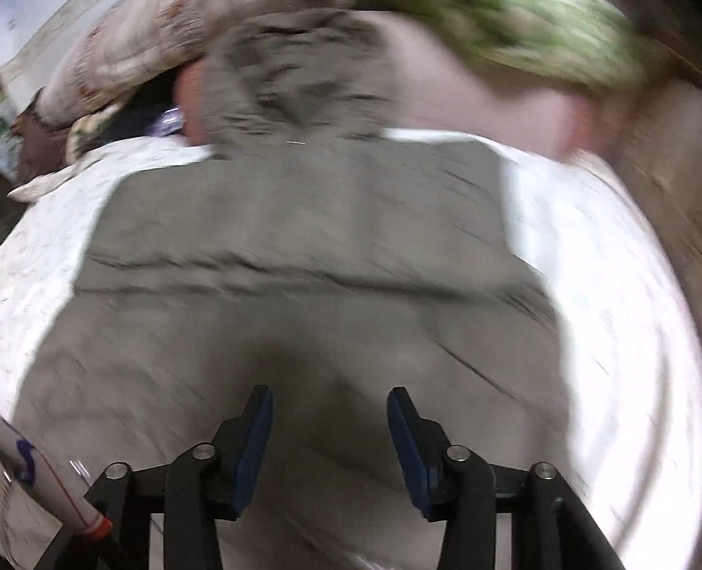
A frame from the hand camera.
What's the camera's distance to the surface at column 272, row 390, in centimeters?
20.0cm
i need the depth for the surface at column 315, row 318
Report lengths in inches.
9.3in
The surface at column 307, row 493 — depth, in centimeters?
15.1cm
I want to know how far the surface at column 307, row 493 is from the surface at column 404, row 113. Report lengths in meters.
0.501m
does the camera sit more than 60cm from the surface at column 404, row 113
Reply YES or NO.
NO
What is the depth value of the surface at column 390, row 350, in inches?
8.4in
